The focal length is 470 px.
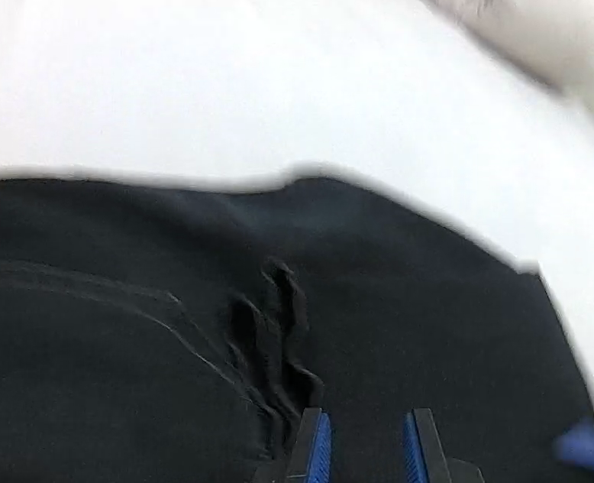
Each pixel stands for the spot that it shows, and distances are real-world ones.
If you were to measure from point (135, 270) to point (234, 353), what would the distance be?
0.055 metres

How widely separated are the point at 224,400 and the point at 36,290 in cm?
8.7

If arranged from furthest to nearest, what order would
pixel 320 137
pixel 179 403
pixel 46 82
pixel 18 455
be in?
1. pixel 320 137
2. pixel 46 82
3. pixel 179 403
4. pixel 18 455

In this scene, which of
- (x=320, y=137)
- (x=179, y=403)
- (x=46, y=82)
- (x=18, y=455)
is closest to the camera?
(x=18, y=455)

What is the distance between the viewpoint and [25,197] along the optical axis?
7.53 inches

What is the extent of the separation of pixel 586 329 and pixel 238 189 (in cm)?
34.2

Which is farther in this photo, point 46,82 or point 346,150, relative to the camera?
point 346,150

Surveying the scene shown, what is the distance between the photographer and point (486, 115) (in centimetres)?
62.4

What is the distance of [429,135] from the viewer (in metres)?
0.457

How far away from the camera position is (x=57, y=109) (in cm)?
23.9

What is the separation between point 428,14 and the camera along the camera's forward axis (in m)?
0.912

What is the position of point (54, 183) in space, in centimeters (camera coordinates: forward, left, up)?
(20.2, 11.5, 3.0)

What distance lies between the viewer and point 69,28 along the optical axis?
0.296 metres

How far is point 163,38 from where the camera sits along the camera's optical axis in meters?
0.337

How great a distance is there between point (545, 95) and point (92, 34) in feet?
3.506

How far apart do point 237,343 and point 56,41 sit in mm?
248

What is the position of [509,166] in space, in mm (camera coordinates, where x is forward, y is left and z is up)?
(530, -254, 98)

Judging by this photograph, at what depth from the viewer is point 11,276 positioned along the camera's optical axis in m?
0.164

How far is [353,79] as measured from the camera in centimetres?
45.3

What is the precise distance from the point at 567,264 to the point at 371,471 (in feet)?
1.223

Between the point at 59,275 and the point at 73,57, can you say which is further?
the point at 73,57

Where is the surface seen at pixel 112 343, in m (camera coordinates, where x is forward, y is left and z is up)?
(0.167, 0.071, -0.036)
